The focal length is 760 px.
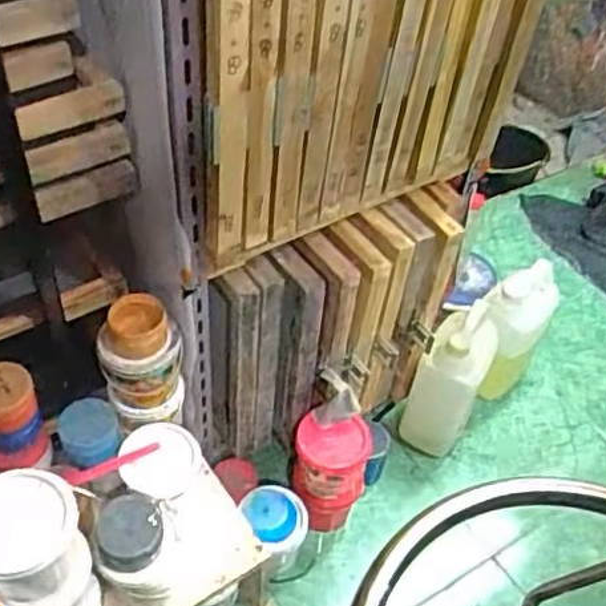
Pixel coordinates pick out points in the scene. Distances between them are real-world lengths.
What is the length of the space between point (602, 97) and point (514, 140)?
605 mm

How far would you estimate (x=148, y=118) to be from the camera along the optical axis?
1108mm

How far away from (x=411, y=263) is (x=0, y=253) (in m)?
0.663

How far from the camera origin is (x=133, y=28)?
3.253 ft

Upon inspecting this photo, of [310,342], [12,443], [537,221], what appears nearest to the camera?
[12,443]

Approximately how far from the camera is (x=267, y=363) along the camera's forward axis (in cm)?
131.6

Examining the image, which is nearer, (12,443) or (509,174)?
(12,443)

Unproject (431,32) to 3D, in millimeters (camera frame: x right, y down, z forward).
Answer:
(170, -360, 1011)

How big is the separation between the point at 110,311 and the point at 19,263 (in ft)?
0.531

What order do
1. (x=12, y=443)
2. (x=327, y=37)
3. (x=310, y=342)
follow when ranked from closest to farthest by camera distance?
1. (x=327, y=37)
2. (x=12, y=443)
3. (x=310, y=342)

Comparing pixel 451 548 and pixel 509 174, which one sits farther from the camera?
pixel 509 174

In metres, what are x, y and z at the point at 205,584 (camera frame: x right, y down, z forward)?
(-0.151, 0.434, 1.174)

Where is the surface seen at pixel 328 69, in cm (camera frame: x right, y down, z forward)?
(3.2, -29.4, 95.2)

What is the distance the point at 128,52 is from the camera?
103.8cm

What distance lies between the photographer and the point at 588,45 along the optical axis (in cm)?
268.3

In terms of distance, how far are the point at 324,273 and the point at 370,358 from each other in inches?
8.77

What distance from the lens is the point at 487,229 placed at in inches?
84.16

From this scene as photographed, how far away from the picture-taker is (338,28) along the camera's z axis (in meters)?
0.910

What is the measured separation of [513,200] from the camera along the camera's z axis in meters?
2.260

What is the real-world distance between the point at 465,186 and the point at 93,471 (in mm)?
810

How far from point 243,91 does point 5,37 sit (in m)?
0.294

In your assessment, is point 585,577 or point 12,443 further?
point 12,443

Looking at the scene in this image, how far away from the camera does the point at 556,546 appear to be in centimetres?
150.5
